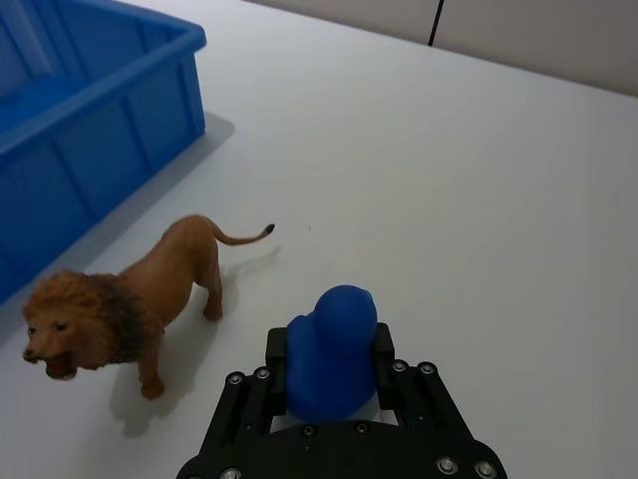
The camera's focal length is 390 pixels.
For my depth test, please say which of the spot at x=478, y=343 and the brown lion doll at x=121, y=312 is the farther object.
A) the spot at x=478, y=343
B) the brown lion doll at x=121, y=312
Answer: A
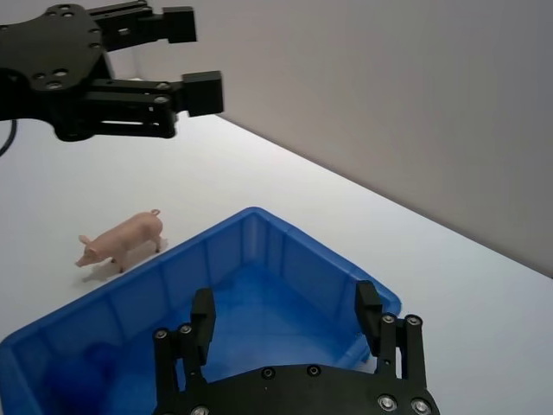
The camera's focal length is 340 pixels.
For my depth test, please say which of the spot at x=71, y=120 and the box at x=186, y=268 is the farther object.
A) the spot at x=71, y=120
B) the box at x=186, y=268
Answer: B
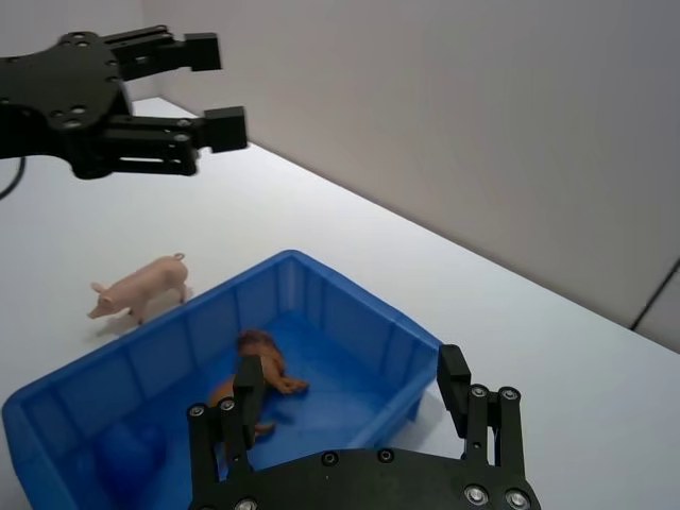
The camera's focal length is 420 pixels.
For my depth test, please say which of the spot at x=142, y=208 and the box at x=329, y=367 is the farther object.
A) the box at x=329, y=367
B) the spot at x=142, y=208
Answer: B
